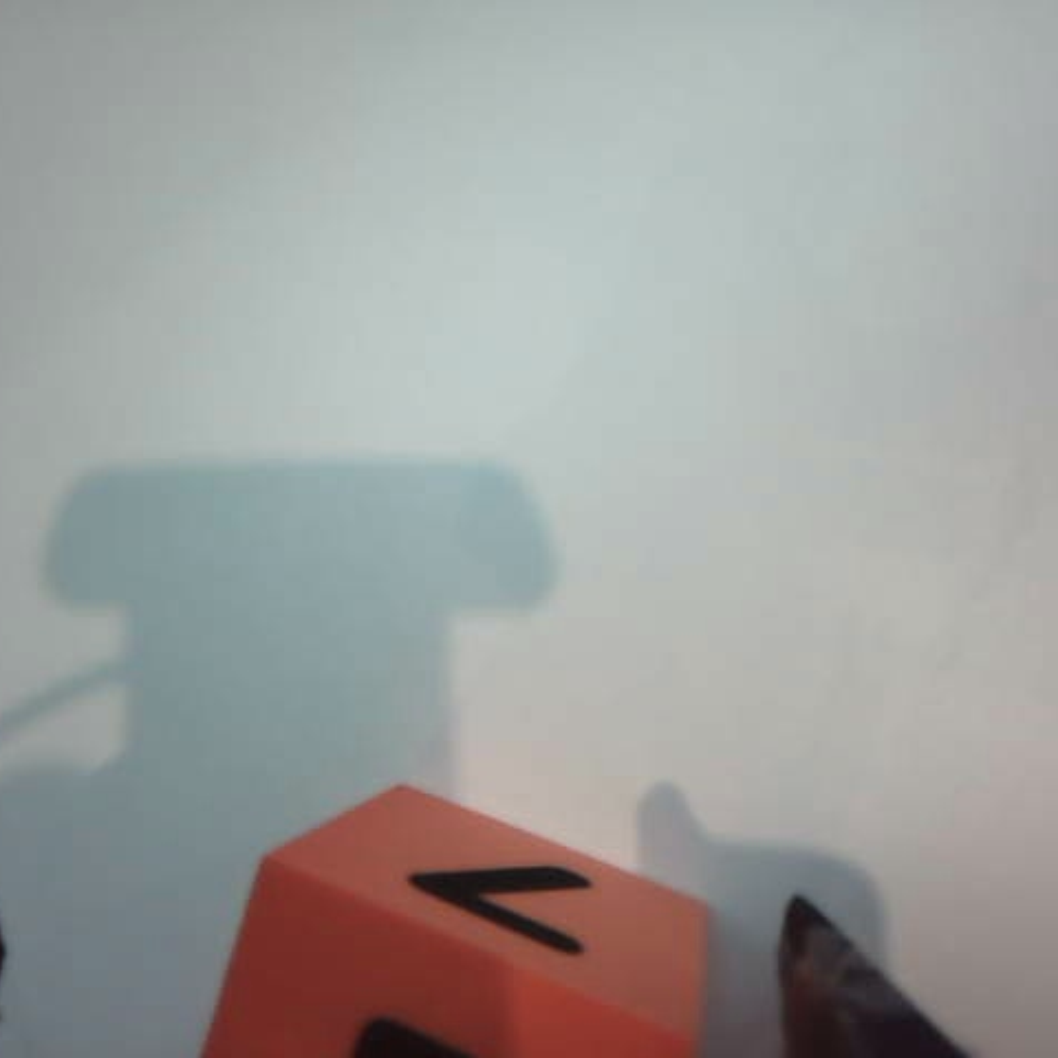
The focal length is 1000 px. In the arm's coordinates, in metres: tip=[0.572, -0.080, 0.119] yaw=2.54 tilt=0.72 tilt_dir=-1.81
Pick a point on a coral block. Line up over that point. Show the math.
Coral block: at (461, 937)
Spot straight below the gripper: (434, 901)
Gap right in the picture ~ 0.004 m
Gap up in the picture ~ -0.003 m
Picture right, in the arm's axes = (cos(yaw), sin(yaw)) = (cos(2.54), sin(2.54)) = (-0.824, 0.566)
Picture up, in the arm's axes = (-sin(yaw), cos(yaw)) = (-0.566, -0.824)
Move = gap right * picture right + gap up * picture up = 0.004 * (-0.824, 0.566) + (-0.003) * (-0.566, -0.824) = (-0.002, 0.005) m
Target = tip + move = (0.572, -0.080) + (-0.002, 0.005) = (0.570, -0.075) m
Length of the move = sqrt((-0.002)**2 + 0.005**2) = 0.005 m
Lined up before moving (within 0.02 m)? 0.005 < 0.02, so yes
